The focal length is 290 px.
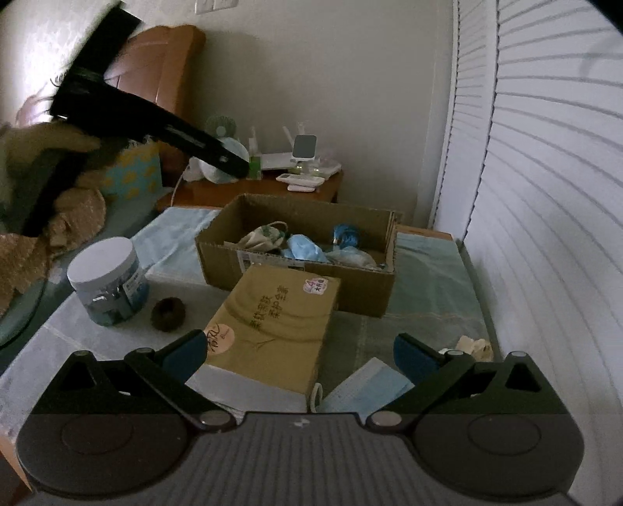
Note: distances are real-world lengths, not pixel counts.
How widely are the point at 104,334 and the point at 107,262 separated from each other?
0.284ft

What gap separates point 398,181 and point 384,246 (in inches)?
25.26

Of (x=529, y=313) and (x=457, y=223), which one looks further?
(x=457, y=223)

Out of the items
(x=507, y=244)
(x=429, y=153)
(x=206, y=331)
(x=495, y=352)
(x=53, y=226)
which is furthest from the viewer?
(x=429, y=153)

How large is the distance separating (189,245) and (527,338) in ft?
1.548

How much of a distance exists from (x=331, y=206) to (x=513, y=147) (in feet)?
0.877

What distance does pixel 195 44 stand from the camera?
2.373 feet

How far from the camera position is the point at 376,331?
29.2 centimetres

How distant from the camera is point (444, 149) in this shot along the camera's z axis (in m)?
0.775

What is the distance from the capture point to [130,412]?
0.169ft

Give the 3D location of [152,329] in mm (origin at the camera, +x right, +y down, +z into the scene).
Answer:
(-170, 72, 296)

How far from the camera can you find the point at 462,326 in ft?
0.938

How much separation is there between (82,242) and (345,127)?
2.878 feet

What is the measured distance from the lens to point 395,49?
2.249 feet

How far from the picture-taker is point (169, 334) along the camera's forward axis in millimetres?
290

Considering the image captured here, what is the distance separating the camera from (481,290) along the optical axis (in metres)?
0.361

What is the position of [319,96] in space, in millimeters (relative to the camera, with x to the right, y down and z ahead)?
(58, -559, 840)

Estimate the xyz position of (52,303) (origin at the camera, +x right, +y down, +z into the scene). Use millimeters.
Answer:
(-558, 81, 471)

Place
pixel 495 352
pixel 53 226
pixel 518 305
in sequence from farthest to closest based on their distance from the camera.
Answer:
1. pixel 53 226
2. pixel 495 352
3. pixel 518 305

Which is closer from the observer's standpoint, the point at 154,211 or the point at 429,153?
the point at 154,211

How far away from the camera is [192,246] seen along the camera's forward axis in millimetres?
435

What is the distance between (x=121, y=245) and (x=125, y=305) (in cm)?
7.5

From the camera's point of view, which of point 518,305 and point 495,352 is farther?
point 495,352
